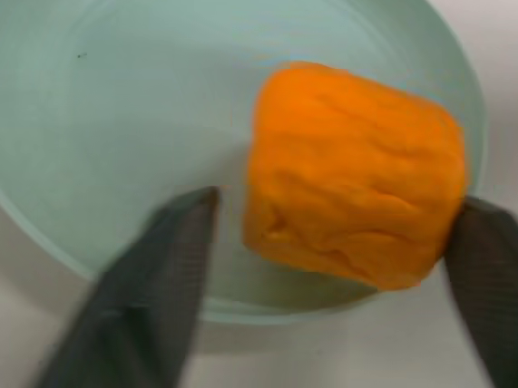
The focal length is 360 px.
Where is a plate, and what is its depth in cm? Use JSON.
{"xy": [110, 89], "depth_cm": 14.4}
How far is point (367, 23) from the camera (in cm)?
19.7
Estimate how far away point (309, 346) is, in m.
0.116
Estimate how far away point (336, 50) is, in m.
0.186
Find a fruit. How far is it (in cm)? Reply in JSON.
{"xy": [356, 175], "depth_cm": 8.2}
